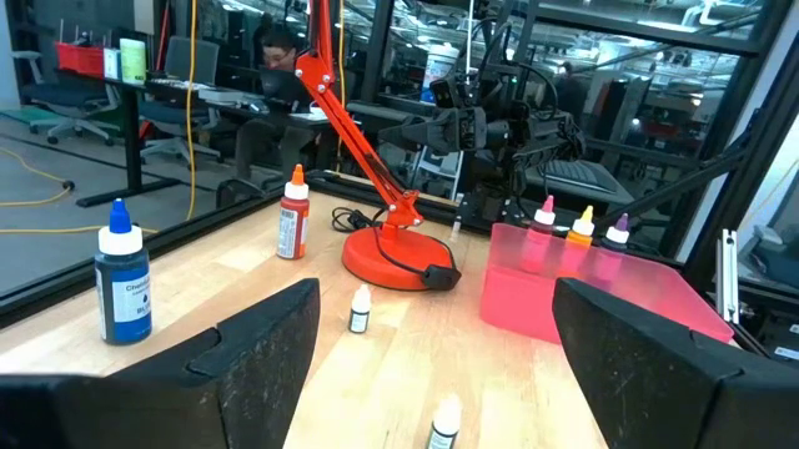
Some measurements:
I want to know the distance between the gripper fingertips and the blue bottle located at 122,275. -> Approximately 11.7 inches.
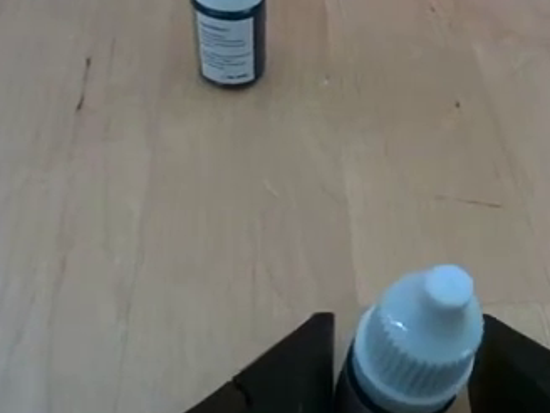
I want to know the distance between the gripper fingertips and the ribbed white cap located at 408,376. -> Approximately 1.7 inches.
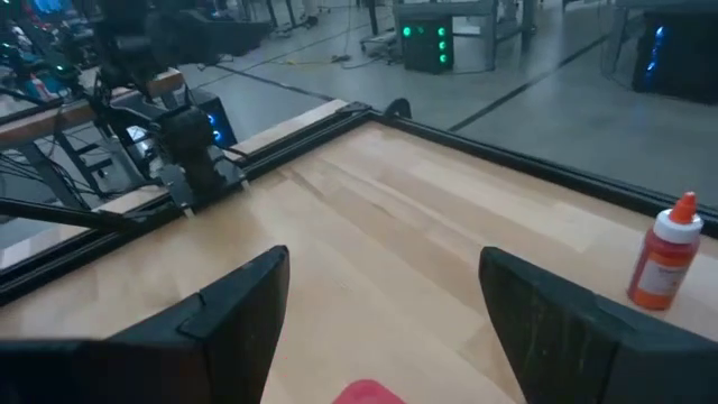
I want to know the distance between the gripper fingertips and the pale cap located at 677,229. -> Approximately 11.7 inches.
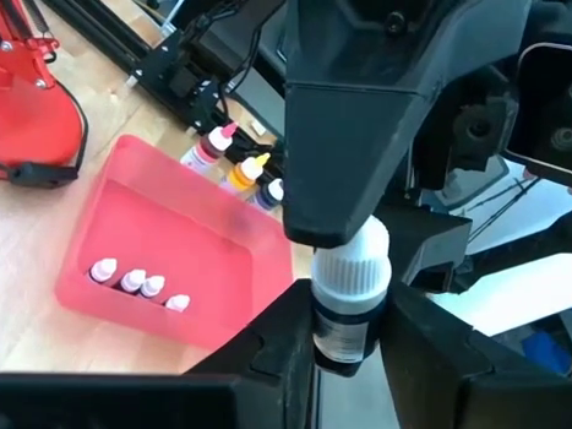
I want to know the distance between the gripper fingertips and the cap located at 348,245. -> Approximately 1.3 inches.
